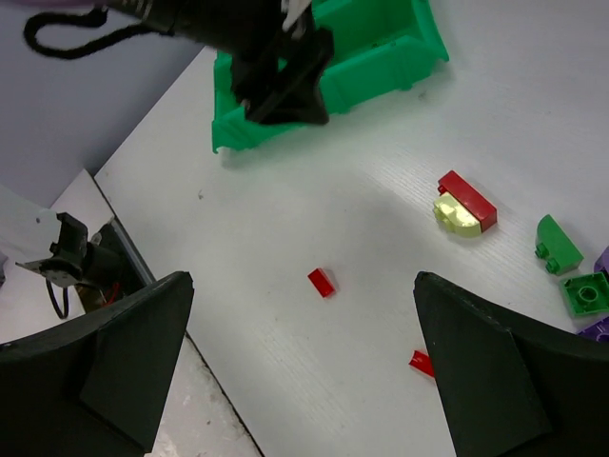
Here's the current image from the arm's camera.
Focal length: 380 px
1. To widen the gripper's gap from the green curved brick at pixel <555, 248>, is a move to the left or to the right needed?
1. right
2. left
2. left
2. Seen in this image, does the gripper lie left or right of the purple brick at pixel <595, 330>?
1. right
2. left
2. left
